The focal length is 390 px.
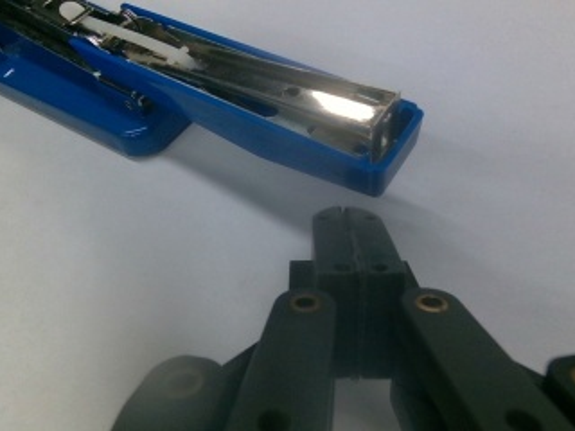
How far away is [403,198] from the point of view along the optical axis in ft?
0.405

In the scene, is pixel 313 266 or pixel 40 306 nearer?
pixel 313 266

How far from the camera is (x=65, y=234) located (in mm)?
130

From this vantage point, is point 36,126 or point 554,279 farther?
point 36,126

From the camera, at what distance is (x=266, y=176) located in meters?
0.133

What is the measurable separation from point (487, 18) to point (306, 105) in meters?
0.123

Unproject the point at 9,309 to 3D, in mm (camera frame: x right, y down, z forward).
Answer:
(-81, 28, 119)

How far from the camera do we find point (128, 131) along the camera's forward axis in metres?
0.138

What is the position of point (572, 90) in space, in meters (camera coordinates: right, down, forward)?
(0.106, -0.047, 0.139)

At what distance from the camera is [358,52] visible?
162 mm

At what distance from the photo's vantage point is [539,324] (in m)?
0.099

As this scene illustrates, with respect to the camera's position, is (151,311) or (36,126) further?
(36,126)

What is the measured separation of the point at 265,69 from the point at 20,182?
0.331 feet

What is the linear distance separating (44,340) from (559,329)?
0.460 ft

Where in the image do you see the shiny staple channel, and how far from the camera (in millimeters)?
(288, 85), 102 millimeters

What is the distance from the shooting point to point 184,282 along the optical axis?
117 millimetres

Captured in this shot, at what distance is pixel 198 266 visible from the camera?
119 millimetres

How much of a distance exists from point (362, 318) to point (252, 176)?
7.3 centimetres
